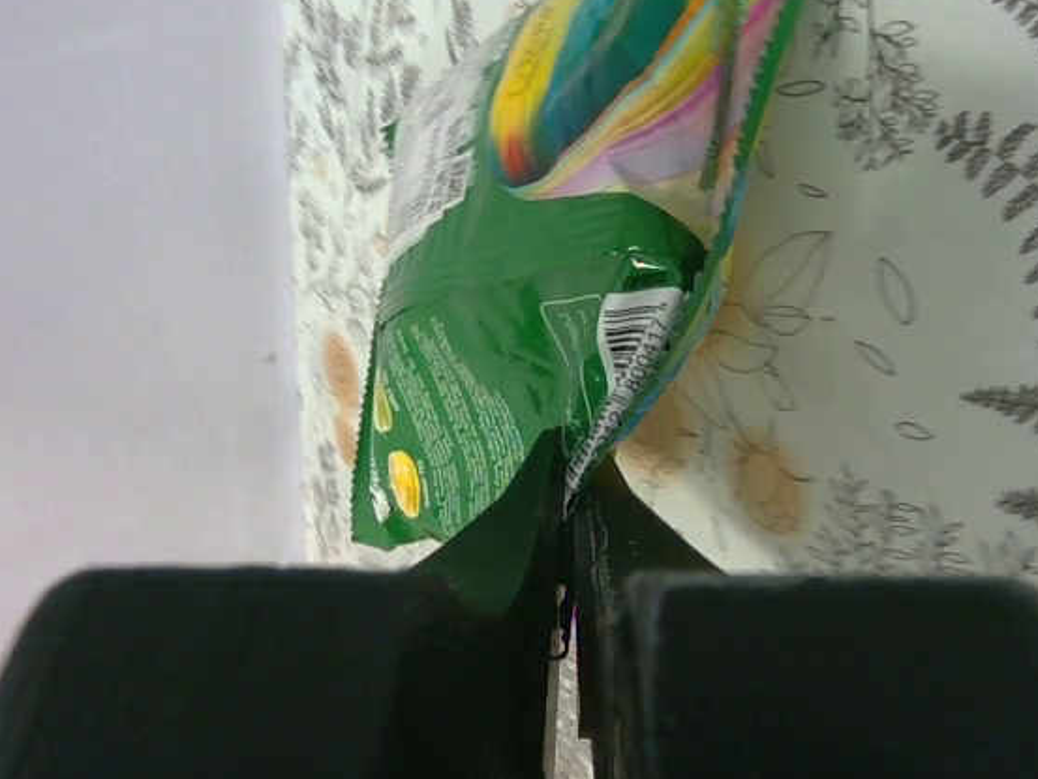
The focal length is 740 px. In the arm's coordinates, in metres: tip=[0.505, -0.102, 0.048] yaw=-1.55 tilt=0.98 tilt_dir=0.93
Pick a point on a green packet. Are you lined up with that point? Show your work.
Green packet: pixel (503, 342)
Where the gripper would land, going straight down: (705, 400)
Error right in the picture: about -0.015 m
Error up in the picture: about 0.020 m
Picture right, in the arm's axes = (cos(yaw), sin(yaw)) = (cos(-1.55), sin(-1.55)) = (0.021, -1.000)
Picture up, in the arm's axes = (-sin(yaw), cos(yaw)) = (1.000, 0.021)
Move = error right * picture right + error up * picture up = -0.015 * (0.021, -1.000) + 0.020 * (1.000, 0.021) = (0.020, 0.015) m
Goal = tip + move = (0.505, -0.102) + (0.020, 0.015) = (0.525, -0.087) m
Distance to move = sqrt(0.020^2 + 0.015^2) = 0.025 m
Lined up (within 0.02 m)? 0.025 >= 0.02, so no
